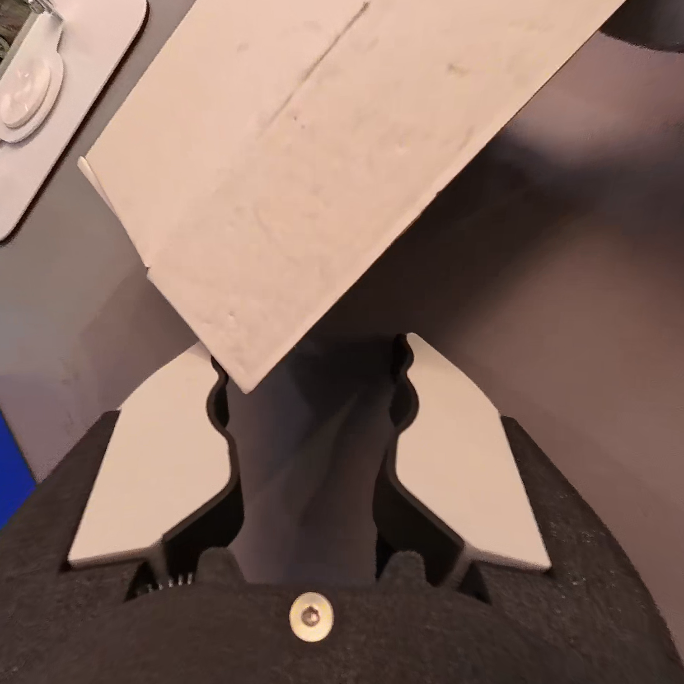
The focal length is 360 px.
**Question:** Looking at this photo, what's the depth of the surface at <190, 286>? (in mm)
**Answer:** 108

**Question:** Judging from the image, how far is the surface at <110, 296> from the surface at <519, 220>? (in mm)
**Answer:** 223

**Question:** The surface at <519, 220> — depth? (in mm)
**Answer:** 145

**Question:** What's the depth of the surface at <110, 296> in this frame? (in mm)
**Answer:** 217

**Question:** distance camera the surface at <464, 569>
(in mm)
**Answer:** 61

**Question:** With the surface at <306, 314> as zero, what's the depth of the surface at <121, 338>? (in mm)
**Answer:** 107

